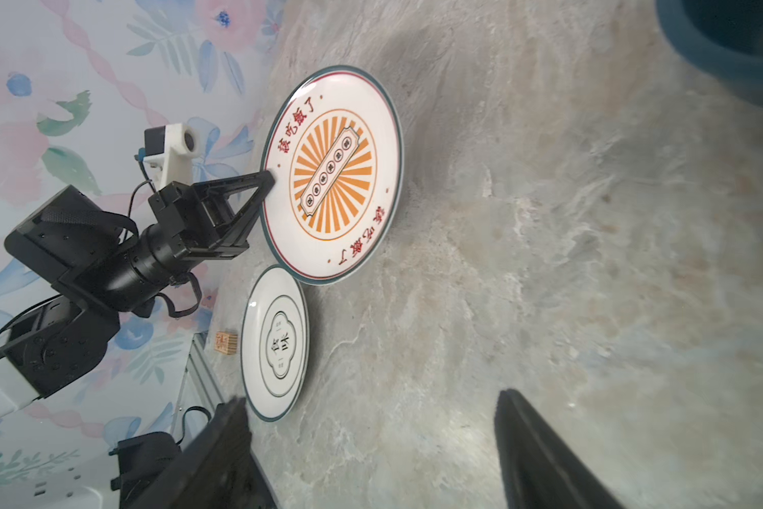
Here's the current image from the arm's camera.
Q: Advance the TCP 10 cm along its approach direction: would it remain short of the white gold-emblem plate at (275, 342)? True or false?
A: True
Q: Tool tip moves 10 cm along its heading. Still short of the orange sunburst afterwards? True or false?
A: True
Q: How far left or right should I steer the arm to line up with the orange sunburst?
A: 3.5 cm left
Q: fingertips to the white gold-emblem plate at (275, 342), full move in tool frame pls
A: 13.0 cm left / 25.3 cm down / 28.3 cm forward
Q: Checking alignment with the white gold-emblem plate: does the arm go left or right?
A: Left
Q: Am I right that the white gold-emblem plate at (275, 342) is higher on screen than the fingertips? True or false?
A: True
